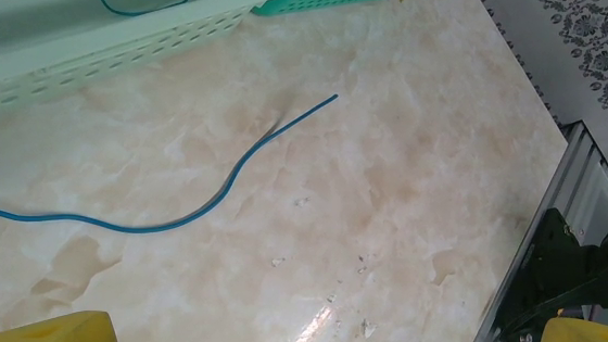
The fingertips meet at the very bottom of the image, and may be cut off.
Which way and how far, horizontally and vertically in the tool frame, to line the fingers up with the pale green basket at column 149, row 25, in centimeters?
9.0 cm left; 4.8 cm up
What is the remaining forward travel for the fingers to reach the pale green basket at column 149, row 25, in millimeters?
approx. 155 mm
